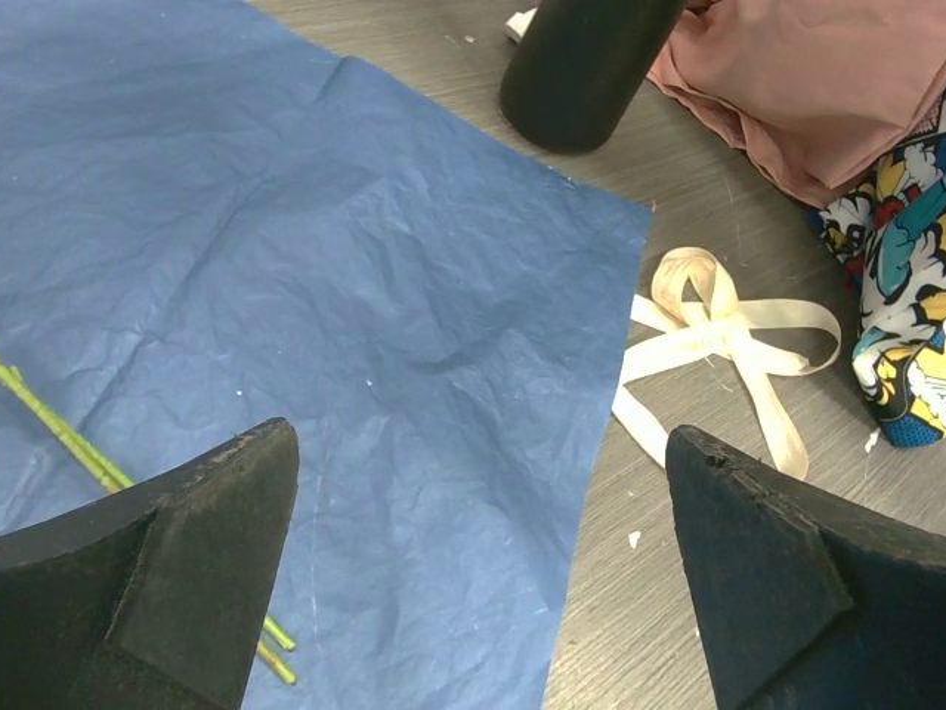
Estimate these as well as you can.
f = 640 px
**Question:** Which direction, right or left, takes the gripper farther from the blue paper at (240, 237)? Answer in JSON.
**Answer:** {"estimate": "right"}

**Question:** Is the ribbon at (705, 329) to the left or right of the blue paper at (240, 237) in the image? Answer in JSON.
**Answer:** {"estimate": "right"}

